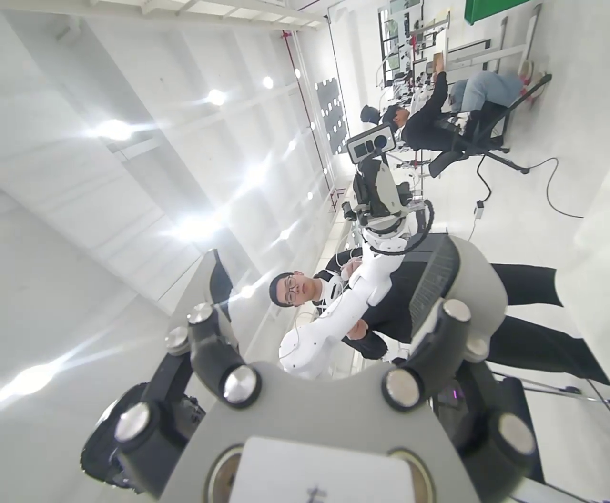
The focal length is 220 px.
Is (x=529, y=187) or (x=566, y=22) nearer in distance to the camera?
(x=566, y=22)

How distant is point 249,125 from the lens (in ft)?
14.635

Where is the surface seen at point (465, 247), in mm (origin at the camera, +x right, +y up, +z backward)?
(60, -5, -89)

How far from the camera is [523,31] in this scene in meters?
1.745

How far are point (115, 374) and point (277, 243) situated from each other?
3.359m

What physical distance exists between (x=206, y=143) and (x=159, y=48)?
4.424 ft

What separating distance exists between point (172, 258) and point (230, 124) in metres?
2.693

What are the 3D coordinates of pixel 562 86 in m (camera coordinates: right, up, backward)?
(1.519, 0.942, -1.340)

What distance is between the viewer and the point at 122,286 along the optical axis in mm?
3054

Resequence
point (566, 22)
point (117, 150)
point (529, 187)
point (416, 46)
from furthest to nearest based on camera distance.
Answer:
point (416, 46)
point (117, 150)
point (529, 187)
point (566, 22)

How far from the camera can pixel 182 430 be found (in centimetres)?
6.2

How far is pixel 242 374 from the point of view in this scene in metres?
0.059

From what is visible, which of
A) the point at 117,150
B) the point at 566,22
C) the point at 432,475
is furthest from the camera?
the point at 117,150

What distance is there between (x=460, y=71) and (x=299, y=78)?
4.763 meters

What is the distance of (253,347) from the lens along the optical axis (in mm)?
4355

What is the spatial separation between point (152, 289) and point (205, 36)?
14.246ft

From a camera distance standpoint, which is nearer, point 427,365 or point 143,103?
point 427,365

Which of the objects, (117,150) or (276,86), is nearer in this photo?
(117,150)

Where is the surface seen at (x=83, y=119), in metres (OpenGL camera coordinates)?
(-2.974, 1.435, -2.622)

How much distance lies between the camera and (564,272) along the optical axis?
0.401 m

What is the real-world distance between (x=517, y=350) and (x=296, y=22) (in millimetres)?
7045

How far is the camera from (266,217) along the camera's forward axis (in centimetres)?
490.4

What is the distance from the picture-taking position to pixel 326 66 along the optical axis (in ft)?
18.064
